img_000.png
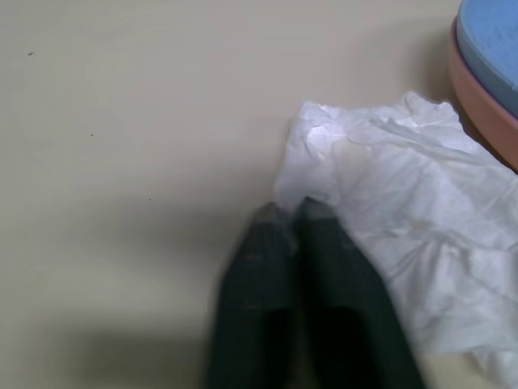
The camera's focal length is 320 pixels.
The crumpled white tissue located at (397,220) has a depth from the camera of 9.2 centimetres.
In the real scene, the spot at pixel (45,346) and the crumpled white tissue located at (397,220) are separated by 10.1 centimetres, point to point.
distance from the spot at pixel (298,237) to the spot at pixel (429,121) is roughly 8.2 centimetres
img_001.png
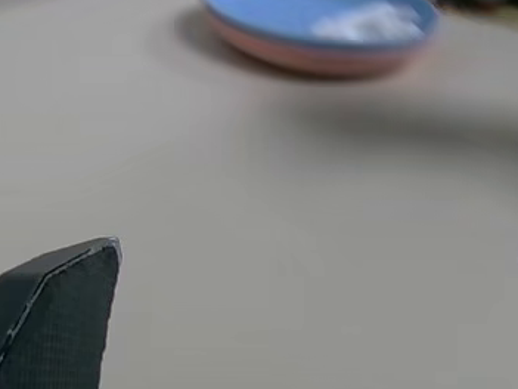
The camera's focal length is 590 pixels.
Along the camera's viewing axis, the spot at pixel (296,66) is 42.5 centimetres out.
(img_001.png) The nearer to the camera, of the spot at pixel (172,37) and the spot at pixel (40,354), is the spot at pixel (40,354).
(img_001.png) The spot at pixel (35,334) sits 6.9 centimetres from the camera.
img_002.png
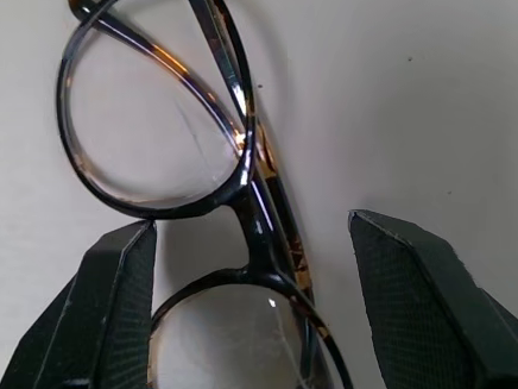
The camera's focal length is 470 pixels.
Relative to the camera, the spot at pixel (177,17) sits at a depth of 11.0 centimetres.
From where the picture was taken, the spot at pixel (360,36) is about 11.9 centimetres away.
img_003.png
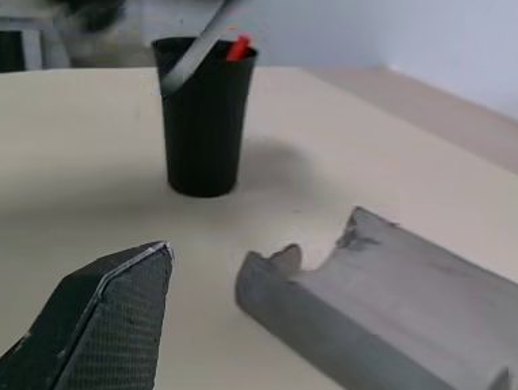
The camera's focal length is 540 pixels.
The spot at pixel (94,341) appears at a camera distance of 6.9 centimetres.
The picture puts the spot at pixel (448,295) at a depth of 32.0 centimetres.
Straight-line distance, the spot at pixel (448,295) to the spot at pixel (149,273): 27.0 centimetres.
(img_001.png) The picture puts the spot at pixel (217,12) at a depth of 43.3 centimetres.
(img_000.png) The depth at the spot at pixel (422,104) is 12.9 centimetres.
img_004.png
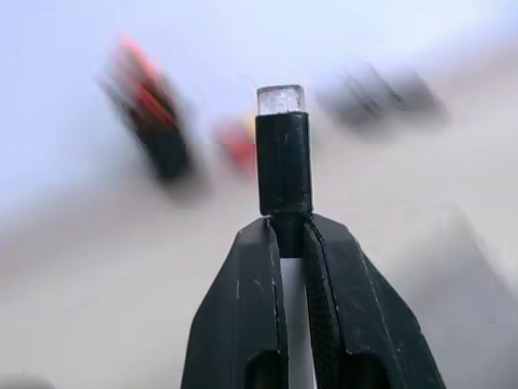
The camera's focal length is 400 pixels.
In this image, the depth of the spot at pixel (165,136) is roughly 50.9 centimetres.
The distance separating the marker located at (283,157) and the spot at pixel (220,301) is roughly 4.4 centimetres.
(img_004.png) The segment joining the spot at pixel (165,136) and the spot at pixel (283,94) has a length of 42.9 centimetres.
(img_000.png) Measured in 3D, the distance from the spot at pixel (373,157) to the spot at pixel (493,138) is 5.0 centimetres.
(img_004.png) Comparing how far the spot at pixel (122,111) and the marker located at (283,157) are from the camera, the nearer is the marker located at (283,157).
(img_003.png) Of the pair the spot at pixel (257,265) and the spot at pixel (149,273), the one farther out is the spot at pixel (257,265).
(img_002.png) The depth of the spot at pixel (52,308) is 6.7 centimetres.
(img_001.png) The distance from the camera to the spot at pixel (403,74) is 45.3 centimetres.
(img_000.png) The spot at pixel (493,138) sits 11.5 centimetres from the camera.
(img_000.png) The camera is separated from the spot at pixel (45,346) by 8.1 centimetres.
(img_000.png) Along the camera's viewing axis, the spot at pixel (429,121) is 12.4 centimetres out.
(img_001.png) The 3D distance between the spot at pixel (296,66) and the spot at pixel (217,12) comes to 7.0 centimetres.
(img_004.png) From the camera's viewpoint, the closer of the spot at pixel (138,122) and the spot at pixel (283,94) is the spot at pixel (283,94).
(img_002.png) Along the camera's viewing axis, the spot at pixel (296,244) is 11.4 centimetres out.
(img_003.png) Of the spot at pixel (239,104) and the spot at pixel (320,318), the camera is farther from the spot at pixel (239,104).
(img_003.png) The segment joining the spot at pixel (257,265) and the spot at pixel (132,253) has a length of 21.0 centimetres.
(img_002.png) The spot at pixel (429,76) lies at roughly 12.1 centimetres from the camera.
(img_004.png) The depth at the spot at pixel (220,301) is 6.9 centimetres.
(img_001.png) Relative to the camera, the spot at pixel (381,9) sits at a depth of 51.6 centimetres.
